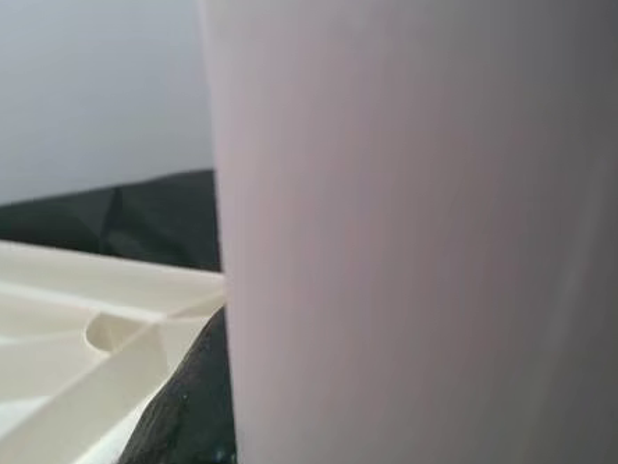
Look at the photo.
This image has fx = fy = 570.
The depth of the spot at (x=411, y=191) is 55 mm.
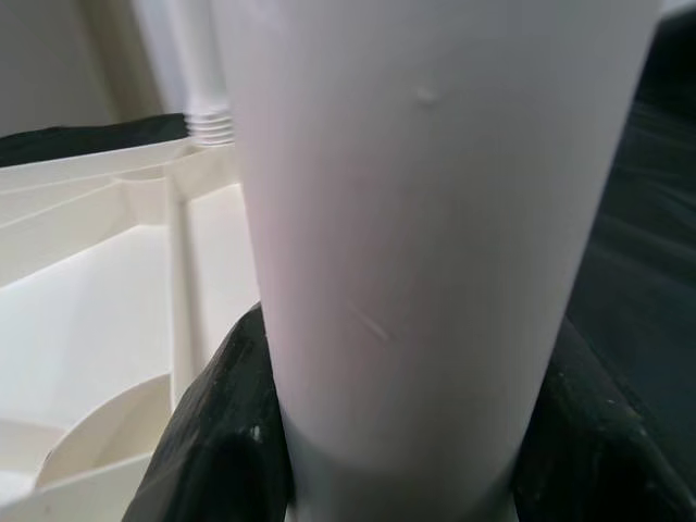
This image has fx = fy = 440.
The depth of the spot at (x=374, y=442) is 56 mm.
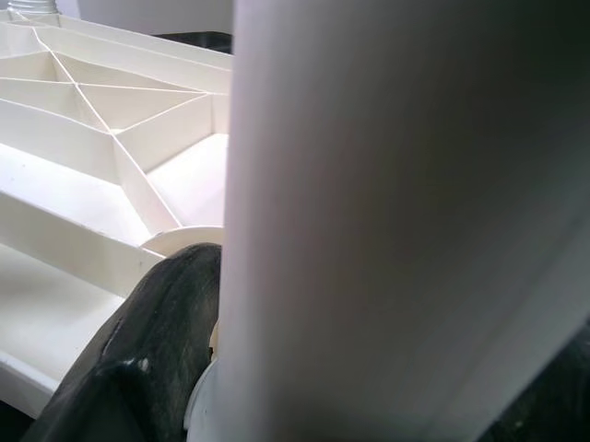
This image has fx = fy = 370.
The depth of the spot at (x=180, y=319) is 65 mm.
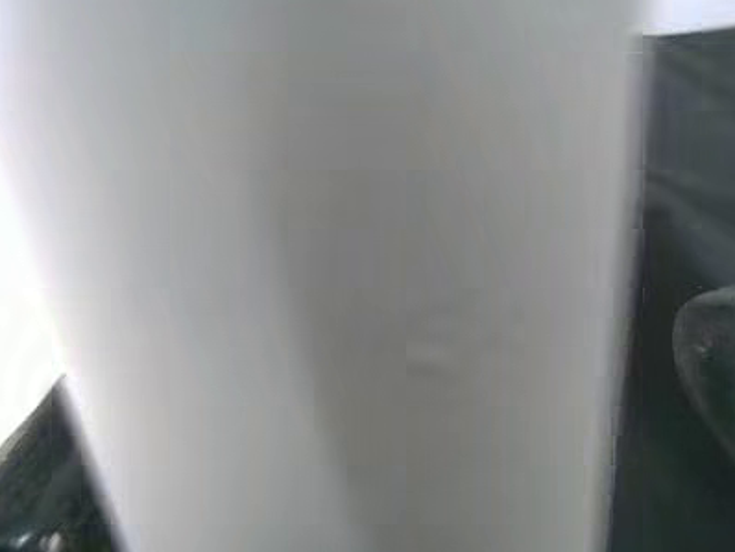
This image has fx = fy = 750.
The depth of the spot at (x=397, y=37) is 43 mm.
